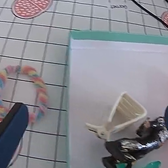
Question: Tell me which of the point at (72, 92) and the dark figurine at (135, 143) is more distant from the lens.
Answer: The point at (72, 92)

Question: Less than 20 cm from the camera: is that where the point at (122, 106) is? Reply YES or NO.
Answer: YES

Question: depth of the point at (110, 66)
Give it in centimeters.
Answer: Approximately 22.8 cm

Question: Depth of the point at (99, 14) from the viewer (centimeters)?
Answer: Approximately 26.8 cm

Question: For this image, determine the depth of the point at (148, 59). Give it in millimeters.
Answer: Approximately 237 mm

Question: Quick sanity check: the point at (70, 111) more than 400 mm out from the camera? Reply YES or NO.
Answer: NO

